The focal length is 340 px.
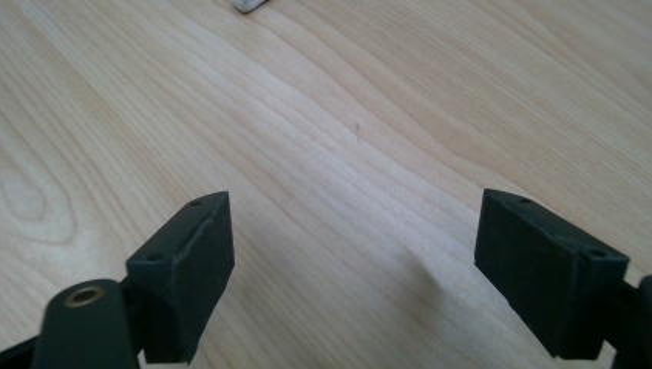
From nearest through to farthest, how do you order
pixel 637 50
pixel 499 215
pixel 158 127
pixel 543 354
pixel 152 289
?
pixel 152 289
pixel 499 215
pixel 543 354
pixel 158 127
pixel 637 50

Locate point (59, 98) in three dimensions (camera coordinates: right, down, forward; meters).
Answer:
(-0.105, -0.034, 0.131)

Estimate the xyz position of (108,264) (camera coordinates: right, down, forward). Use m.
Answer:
(-0.069, 0.026, 0.106)

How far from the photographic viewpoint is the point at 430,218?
126 mm

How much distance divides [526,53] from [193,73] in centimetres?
16.4

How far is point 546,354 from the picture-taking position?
11.0cm

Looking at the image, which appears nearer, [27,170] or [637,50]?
[27,170]

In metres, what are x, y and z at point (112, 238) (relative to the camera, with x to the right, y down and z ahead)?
(-0.071, 0.018, 0.110)

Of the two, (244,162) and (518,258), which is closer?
(518,258)

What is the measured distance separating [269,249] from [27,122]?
10.4 cm

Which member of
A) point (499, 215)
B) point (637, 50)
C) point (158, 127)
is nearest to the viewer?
point (499, 215)

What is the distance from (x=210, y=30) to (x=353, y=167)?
0.311 feet

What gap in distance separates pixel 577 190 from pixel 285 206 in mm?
121

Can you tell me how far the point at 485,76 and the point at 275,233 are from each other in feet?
0.41

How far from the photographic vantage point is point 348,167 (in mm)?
132

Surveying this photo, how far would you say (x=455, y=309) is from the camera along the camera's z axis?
0.11 metres

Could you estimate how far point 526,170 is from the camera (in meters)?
0.14

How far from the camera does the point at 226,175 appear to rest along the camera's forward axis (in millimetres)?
124

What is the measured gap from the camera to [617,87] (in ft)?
0.55

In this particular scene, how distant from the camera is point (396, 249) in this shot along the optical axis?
0.392 ft

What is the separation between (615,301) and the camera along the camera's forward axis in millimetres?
62

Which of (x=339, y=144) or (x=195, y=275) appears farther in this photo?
(x=339, y=144)
